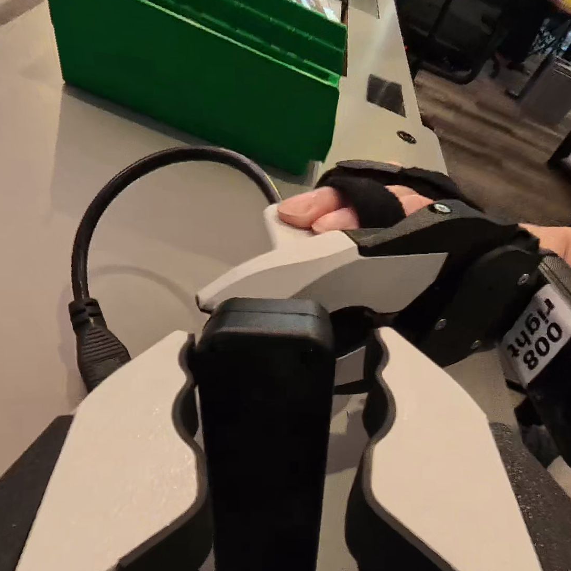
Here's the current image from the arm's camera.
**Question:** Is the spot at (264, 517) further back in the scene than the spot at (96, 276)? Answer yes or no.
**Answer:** no

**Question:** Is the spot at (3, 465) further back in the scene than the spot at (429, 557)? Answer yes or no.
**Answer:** yes

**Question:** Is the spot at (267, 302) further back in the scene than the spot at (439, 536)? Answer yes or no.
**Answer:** yes

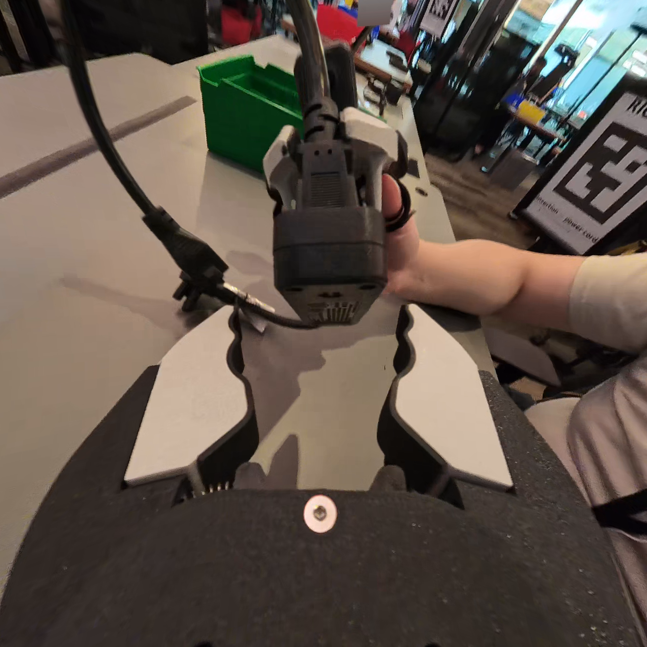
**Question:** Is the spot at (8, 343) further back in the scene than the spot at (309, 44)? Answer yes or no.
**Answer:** yes

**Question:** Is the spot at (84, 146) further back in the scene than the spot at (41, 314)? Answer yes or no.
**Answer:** yes

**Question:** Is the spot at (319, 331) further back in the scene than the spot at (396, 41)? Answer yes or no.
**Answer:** no

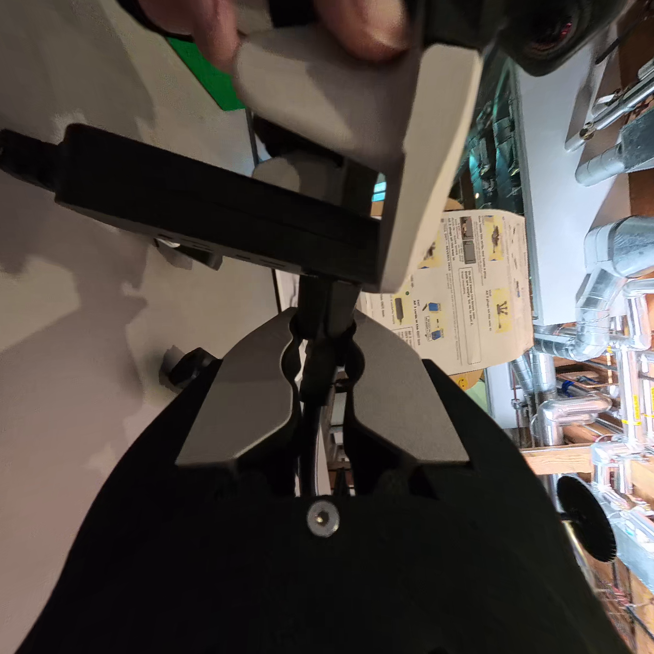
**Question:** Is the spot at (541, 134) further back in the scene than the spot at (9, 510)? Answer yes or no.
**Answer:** yes

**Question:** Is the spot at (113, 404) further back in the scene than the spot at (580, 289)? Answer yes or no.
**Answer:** no

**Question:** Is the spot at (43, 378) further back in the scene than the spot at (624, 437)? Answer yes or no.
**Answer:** no

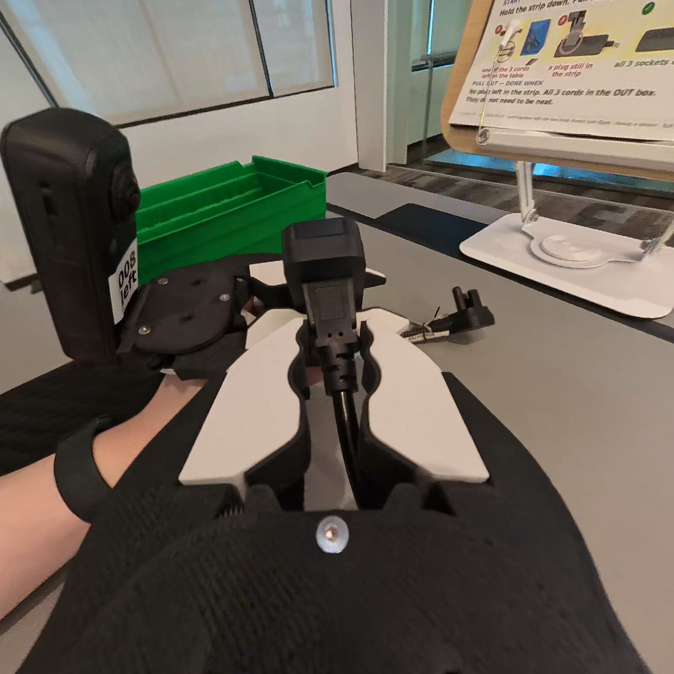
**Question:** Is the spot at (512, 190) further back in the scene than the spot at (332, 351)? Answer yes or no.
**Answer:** yes

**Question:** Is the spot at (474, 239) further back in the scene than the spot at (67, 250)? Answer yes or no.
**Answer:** yes

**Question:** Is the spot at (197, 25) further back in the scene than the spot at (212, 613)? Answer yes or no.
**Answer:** yes

